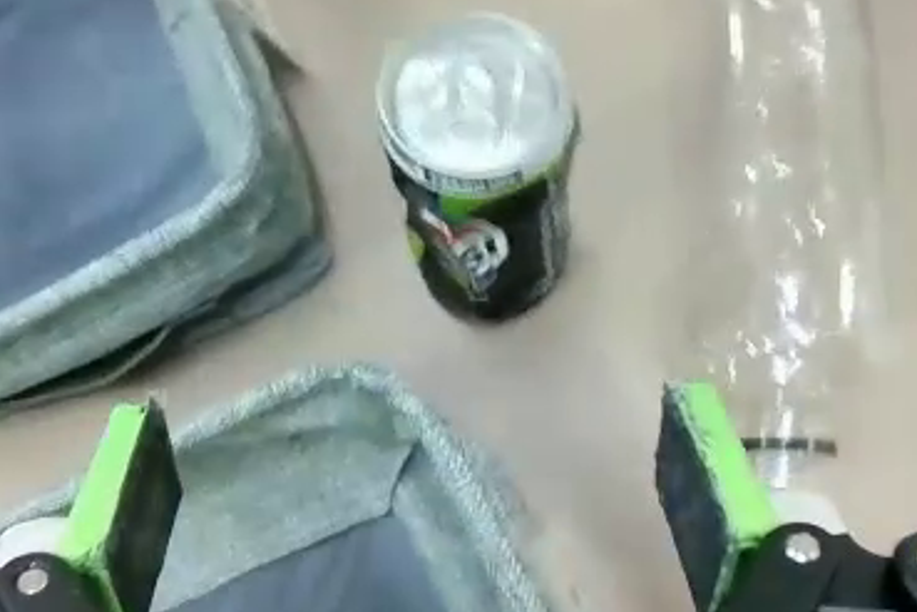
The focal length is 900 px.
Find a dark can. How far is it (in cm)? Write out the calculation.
Location: (478, 120)
Edge pixels: (398, 191), (573, 145)
Span in pixels = sqrt((573 - 398)**2 + (191 - 145)**2) = 181 px
Real span ~ 5.3 cm
Distance from the camera = focal length * real span / span in pixels = 900 * 5.3 / 181 = 26.4 cm
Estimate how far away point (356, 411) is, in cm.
28.9
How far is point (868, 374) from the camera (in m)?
0.325
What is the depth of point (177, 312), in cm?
32.2
